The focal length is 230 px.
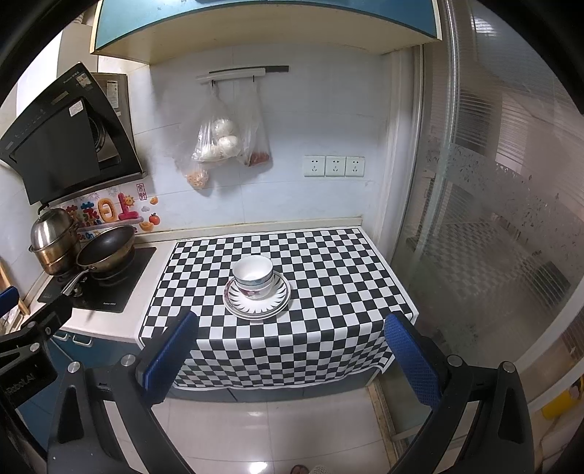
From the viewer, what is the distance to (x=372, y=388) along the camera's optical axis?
3.680 ft

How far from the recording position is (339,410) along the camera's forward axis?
1048 millimetres

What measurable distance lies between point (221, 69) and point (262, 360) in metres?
1.062

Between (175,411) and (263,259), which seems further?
(175,411)

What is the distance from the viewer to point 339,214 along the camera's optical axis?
1.086 metres

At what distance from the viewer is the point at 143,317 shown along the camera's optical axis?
0.635m

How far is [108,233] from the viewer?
0.848 meters

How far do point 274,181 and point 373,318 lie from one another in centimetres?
67.9

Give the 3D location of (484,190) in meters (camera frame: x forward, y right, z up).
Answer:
(0.459, 0.531, 0.165)

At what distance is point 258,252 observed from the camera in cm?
95.9

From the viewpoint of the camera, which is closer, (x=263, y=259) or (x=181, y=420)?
(x=263, y=259)

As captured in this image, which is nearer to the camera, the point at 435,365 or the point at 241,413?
the point at 435,365

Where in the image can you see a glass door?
(493, 219)

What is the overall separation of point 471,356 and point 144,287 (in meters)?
1.218

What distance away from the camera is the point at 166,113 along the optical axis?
697mm

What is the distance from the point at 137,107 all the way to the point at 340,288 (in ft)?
3.681

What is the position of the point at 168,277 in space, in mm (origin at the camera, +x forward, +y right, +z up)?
(813, -514, -116)

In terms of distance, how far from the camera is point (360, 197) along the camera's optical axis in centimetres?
104.1
